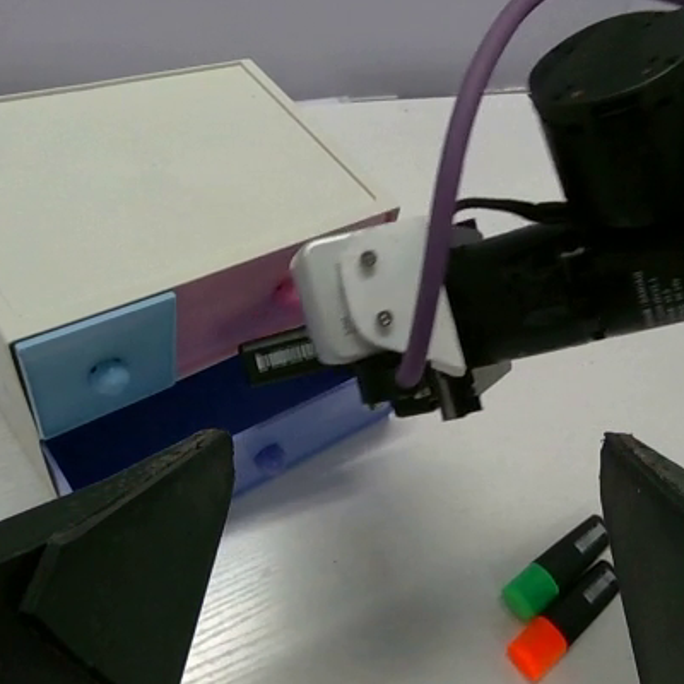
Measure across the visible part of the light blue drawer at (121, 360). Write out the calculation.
Physical span ≈ 7.3 cm
Opposite edges: (27, 392), (175, 343)
Apparent span = √((175 − 27)² + (392 − 343)²) = 156 px
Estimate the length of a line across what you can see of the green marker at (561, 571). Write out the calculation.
Physical span ≈ 2.8 cm
Opposite edges: (545, 553), (572, 584)
Apparent span = √((572 − 545)² + (584 − 553)²) = 41 px
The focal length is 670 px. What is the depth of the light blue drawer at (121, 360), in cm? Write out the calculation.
Depth = focal length × physical span ÷ apparent span = 670 × 7.3 ÷ 156 = 31.4 cm
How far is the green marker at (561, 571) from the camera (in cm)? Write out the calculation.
Depth = focal length × physical span ÷ apparent span = 670 × 2.8 ÷ 41 = 45.8 cm
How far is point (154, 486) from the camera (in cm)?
11.0
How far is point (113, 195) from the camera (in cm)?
35.8
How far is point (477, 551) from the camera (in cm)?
46.9
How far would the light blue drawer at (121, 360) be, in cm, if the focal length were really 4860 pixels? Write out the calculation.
Depth = focal length × physical span ÷ apparent span = 4860 × 7.3 ÷ 156 = 227.4 cm
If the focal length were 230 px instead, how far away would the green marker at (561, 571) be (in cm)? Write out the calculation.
Depth = focal length × physical span ÷ apparent span = 230 × 2.8 ÷ 41 = 15.7 cm
